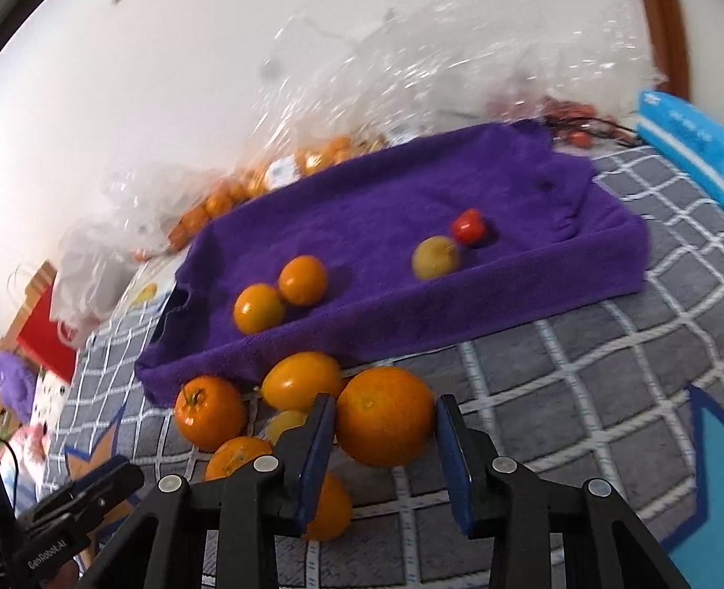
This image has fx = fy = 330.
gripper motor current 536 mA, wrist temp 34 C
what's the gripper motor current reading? The gripper motor current is 536 mA.
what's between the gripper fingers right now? a round orange fruit
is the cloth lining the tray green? no, it's purple
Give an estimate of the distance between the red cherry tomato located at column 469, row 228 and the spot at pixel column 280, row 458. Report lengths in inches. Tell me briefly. Straight line: 6.5 in.
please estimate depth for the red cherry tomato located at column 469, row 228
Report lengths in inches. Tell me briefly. 7.5 in, roughly.
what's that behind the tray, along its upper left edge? clear plastic bag of small orange fruits
